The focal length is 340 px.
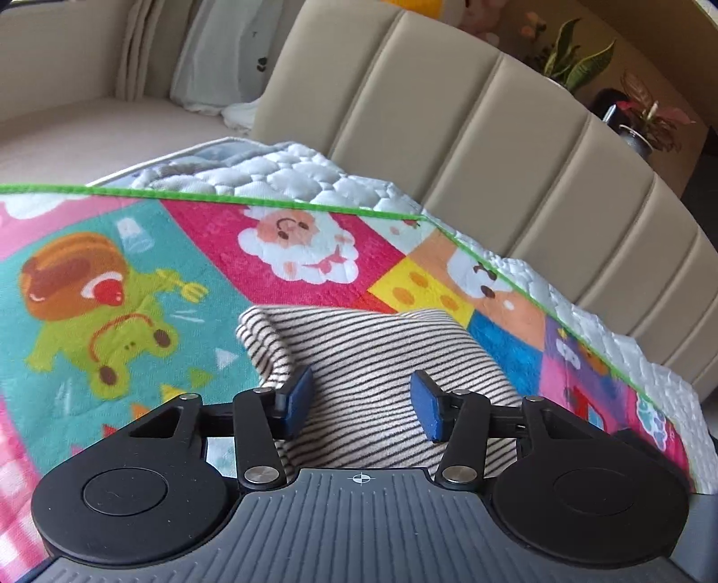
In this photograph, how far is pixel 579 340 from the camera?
40.4 centimetres

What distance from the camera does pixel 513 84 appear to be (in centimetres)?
42.6

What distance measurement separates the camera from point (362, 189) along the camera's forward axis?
0.48 m

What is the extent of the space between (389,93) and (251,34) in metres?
0.83

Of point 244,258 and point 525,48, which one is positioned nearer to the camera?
point 244,258

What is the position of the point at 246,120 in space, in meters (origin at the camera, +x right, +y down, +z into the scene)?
(-0.332, -0.518, 0.848)

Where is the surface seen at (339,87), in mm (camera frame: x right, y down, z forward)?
(-35, -359, 492)

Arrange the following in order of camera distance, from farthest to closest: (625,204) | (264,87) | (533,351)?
(264,87)
(625,204)
(533,351)

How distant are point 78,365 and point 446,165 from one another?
1.812ft

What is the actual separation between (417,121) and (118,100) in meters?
1.00

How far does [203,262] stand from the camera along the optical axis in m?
0.24

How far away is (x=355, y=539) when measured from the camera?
0.04 meters

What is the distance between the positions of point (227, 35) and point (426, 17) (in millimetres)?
796

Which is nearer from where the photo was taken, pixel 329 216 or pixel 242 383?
pixel 242 383

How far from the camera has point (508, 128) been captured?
1.519ft

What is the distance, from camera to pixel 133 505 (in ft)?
0.14

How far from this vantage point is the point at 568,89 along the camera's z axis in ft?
2.02

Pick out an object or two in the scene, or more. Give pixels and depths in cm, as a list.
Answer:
- beige padded headboard [493, 134]: 47.4 cm
- bright cartoon-print mat [134, 268]: 20.1 cm
